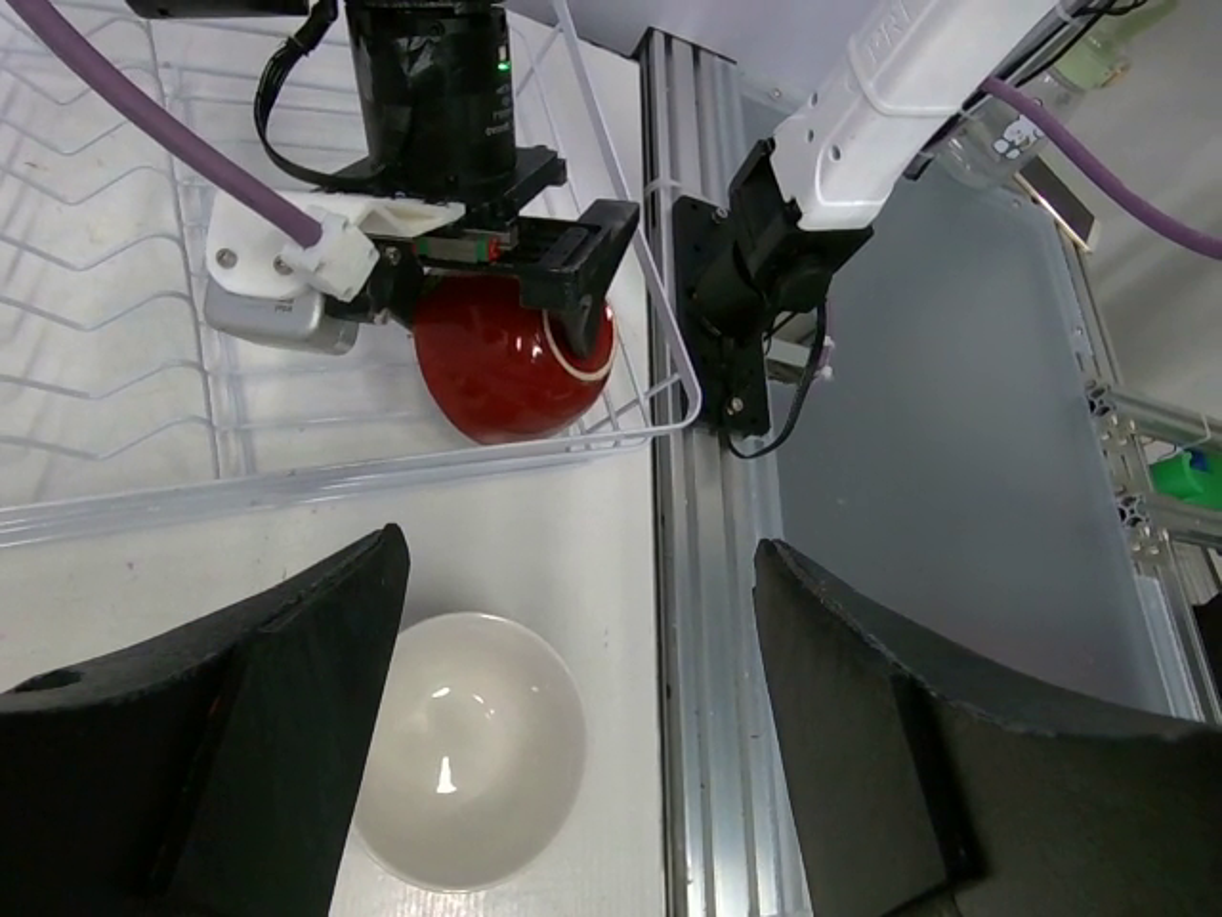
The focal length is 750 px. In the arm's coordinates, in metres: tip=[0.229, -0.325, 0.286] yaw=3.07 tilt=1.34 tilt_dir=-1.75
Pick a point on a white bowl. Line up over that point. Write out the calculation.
White bowl: pixel (478, 753)
Where the gripper would land: (380, 703)
Offset right in the picture ≈ 0.054 m
Offset up in the picture ≈ -0.021 m
Picture right, in the arm's axes = (cos(yaw), sin(yaw)) = (cos(3.07), sin(3.07)) = (-0.997, 0.072)
Picture up, in the arm's axes = (-sin(yaw), cos(yaw)) = (-0.072, -0.997)
Move = offset right * picture right + offset up * picture up = 0.054 * (-0.997, 0.072) + (-0.021) * (-0.072, -0.997) = (-0.052, 0.025) m
Goal = tip + move = (0.229, -0.325) + (-0.052, 0.025) = (0.177, -0.300) m
Distance to move = sqrt((-0.052)^2 + 0.025^2) = 0.058 m
Lined up already (within 0.02 m)? 0.058 >= 0.02, so no
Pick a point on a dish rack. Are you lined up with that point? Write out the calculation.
Dish rack: pixel (142, 415)
Where the gripper would land: (380, 703)
Offset right in the picture ≈ -0.138 m
Offset up in the picture ≈ 0.129 m
Picture right, in the arm's axes = (cos(yaw), sin(yaw)) = (cos(3.07), sin(3.07)) = (-0.997, 0.072)
Picture up, in the arm's axes = (-sin(yaw), cos(yaw)) = (-0.072, -0.997)
Move = offset right * picture right + offset up * picture up = -0.138 * (-0.997, 0.072) + 0.129 * (-0.072, -0.997) = (0.128, -0.139) m
Goal = tip + move = (0.229, -0.325) + (0.128, -0.139) = (0.357, -0.464) m
Distance to move = sqrt(0.128^2 + (-0.139)^2) = 0.189 m
Lined up (within 0.02 m)? 0.189 >= 0.02, so no
